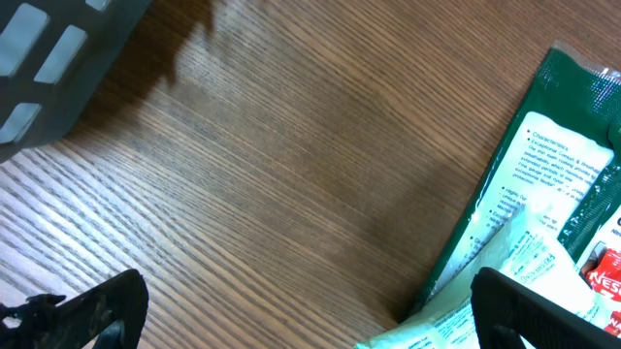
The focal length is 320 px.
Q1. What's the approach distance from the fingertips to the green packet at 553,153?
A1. ~9.2 centimeters

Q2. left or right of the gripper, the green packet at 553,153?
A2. Right

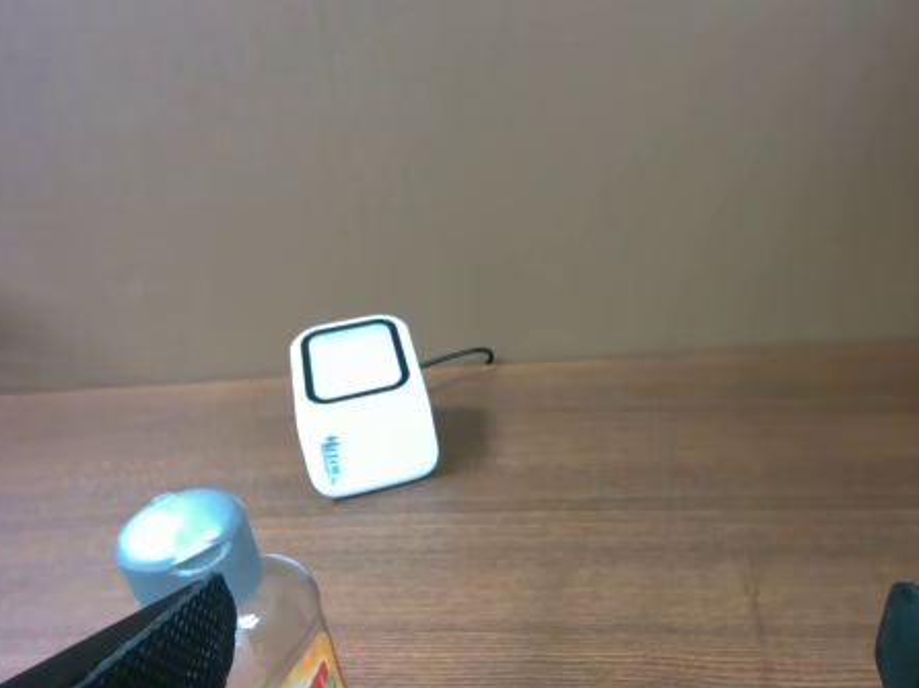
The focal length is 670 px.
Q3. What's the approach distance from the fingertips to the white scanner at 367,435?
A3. ~31.8 centimeters

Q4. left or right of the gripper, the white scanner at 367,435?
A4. Left

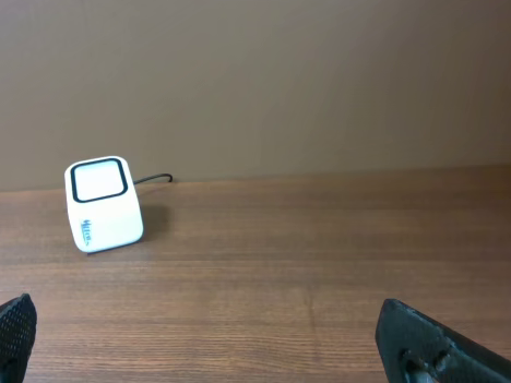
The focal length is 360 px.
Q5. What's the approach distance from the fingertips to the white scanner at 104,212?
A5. ~32.1 centimeters

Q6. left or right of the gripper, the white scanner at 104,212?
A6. Left

